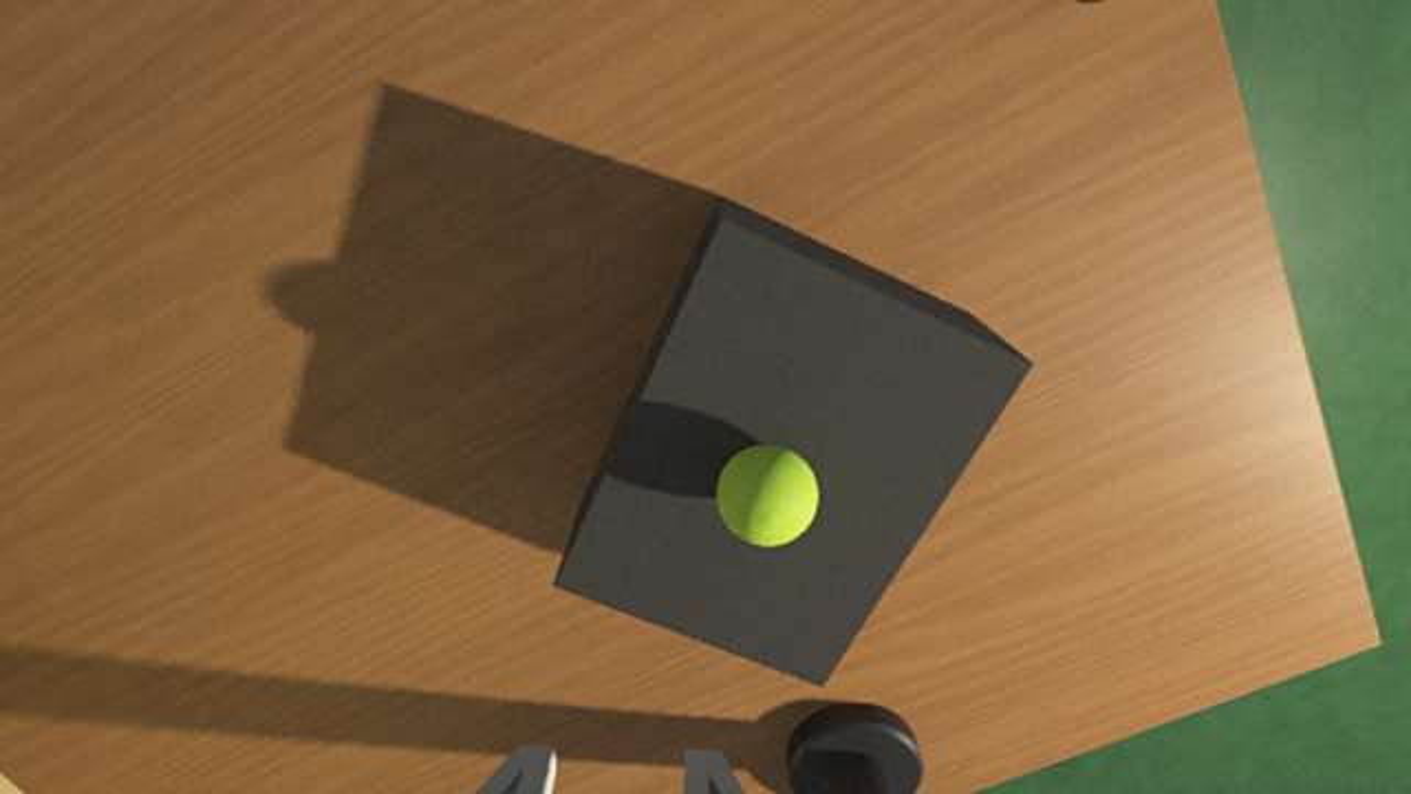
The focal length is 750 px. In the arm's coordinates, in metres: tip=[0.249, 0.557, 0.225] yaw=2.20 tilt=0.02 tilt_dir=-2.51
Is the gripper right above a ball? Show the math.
Ball: pixel (768, 495)
Going straight down, the gripper lands at: (682, 316)
Gap right in the image ≈ 0.036 m
Gap up in the image ≈ -0.062 m
Image right, in the arm's axes = (cos(yaw), sin(yaw)) = (cos(2.20), sin(2.20)) = (-0.589, 0.808)
Image up, in the arm's axes = (-sin(yaw), cos(yaw)) = (-0.808, -0.589)
Move = gap right × image right + gap up × image up = 0.036 × (-0.589, 0.808) + (-0.062) × (-0.808, -0.589) = (0.029, 0.066) m
Target = tip + move = (0.249, 0.557) + (0.029, 0.066) = (0.278, 0.623) m
Length of the move = √(0.029² + 0.066²) = 0.072 m
Lined up (within 0.02 m)? 0.072 ≥ 0.02, so no
